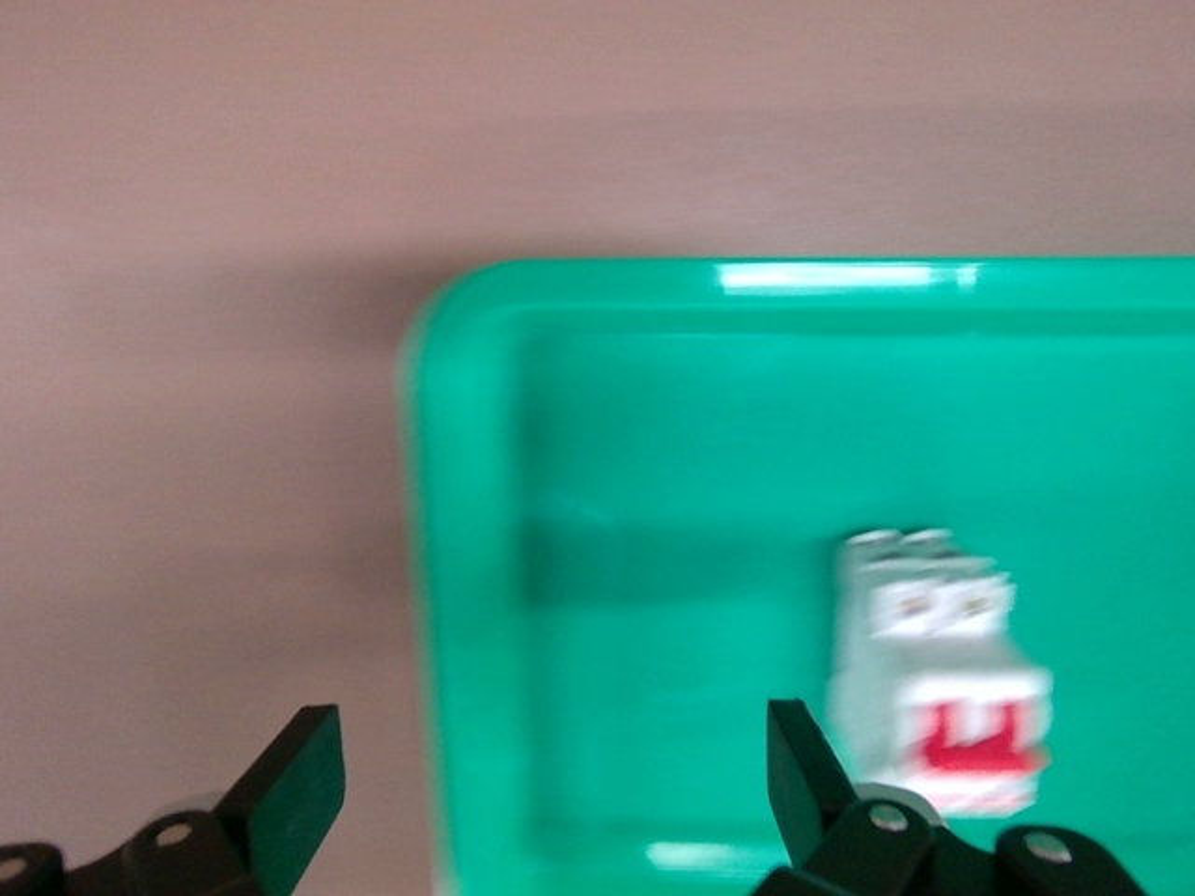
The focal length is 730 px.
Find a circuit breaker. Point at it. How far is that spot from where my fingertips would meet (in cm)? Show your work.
Where the fingertips would meet: at (554, 714), depth ≈ 16.4 cm
Circuit breaker: at (932, 669), depth ≈ 20.2 cm
Ahead = object depth - fingertip depth = 20.2 - 16.4 = 3.8 cm
Right of the fingertips ≈ 10.4 cm
Down from the fingertips ≈ 0.2 cm
Straight-line distance = √(ahead² + right² + down²) = √(3.8² + 10.4² + 0.2²) = 11.1 cm
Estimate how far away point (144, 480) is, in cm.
26.1
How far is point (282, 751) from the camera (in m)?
0.127
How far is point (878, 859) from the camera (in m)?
0.095
